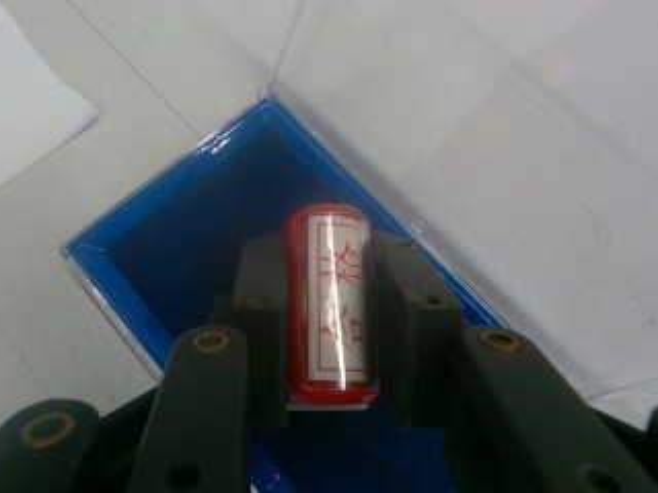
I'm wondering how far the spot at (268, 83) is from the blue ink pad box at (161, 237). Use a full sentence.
In the real scene, the blue ink pad box at (161, 237) and the spot at (268, 83) are separated by 0.077 metres, point to point.
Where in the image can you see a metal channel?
I can't tell, because I don't see any metal channel.
